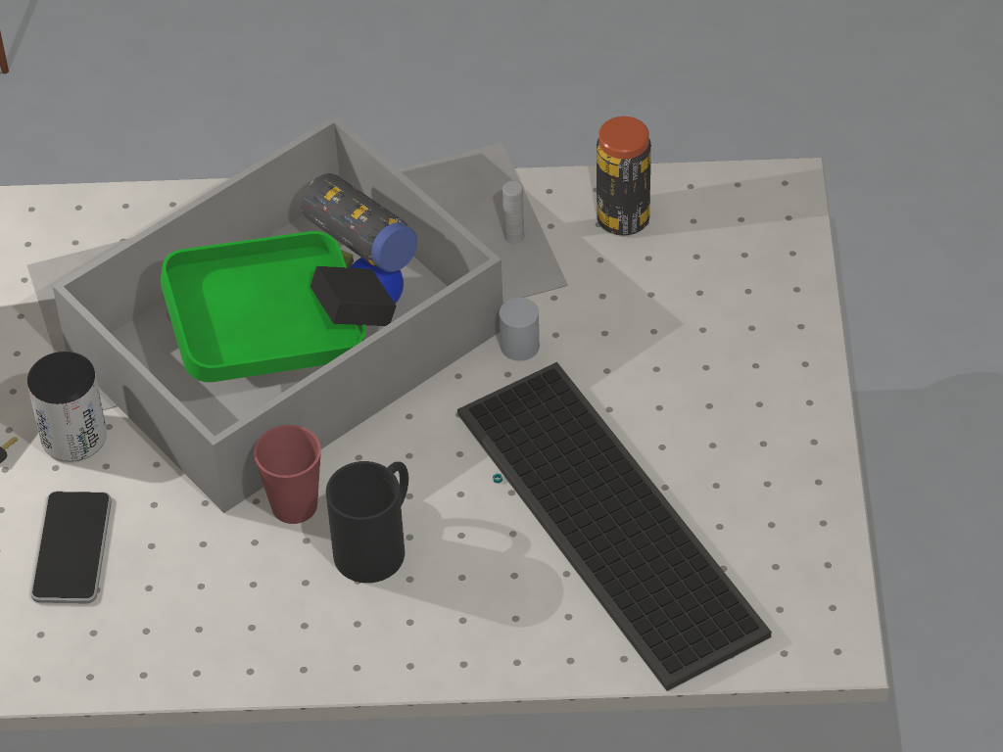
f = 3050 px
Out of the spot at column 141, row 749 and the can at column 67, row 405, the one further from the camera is the spot at column 141, row 749.
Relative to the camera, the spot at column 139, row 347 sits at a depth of 3.48 m.
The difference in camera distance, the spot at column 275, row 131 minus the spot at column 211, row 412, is 1.36 m.
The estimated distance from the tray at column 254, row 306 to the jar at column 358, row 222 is 0.16 m.
